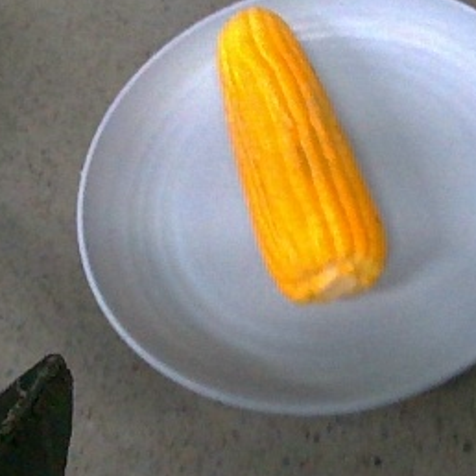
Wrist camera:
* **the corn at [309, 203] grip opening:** 0.048 meters.
